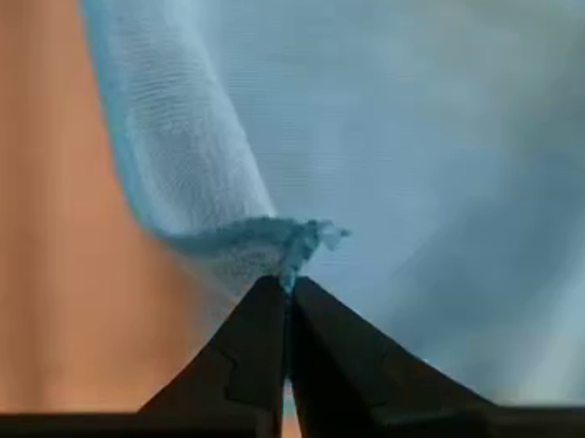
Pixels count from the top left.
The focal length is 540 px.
Input: How far is point (409, 213) away from point (73, 144) (millimeters)? Just the number.
Output: 127
Input: Tell me the distance from the camera to point (51, 106). Give it in millimeters. Just the number.
Output: 196
Input: How far away from the viewer does point (111, 254) sit (millimeters)? Just the number.
Output: 186
Input: Checking: how far is point (394, 257) from my camera right now (millimeters)? Just the number.
Output: 196
Input: distance from camera to point (569, 284) (millimeters)? Just the number.
Output: 201
Input: If I'm looking through this camera, how far away is point (409, 213) (millimeters)? Just the number.
Output: 200
